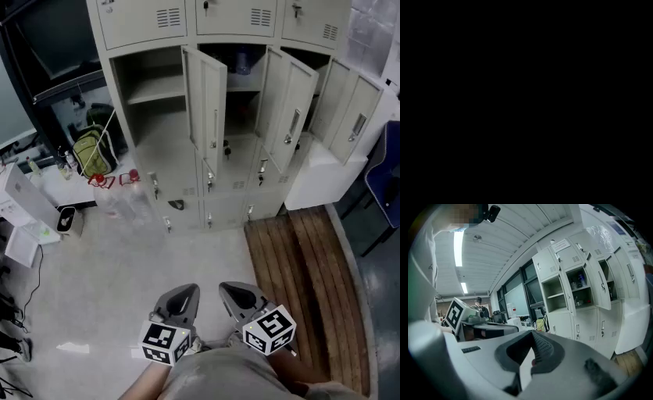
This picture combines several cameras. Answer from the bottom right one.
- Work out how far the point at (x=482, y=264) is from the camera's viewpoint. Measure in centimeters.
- 154.0 cm
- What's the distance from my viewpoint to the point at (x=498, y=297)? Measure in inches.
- 139.8 in
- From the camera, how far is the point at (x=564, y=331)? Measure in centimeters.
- 61.3 cm
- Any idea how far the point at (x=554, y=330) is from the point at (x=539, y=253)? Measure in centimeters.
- 112.5 cm
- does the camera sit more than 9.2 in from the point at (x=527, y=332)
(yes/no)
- no
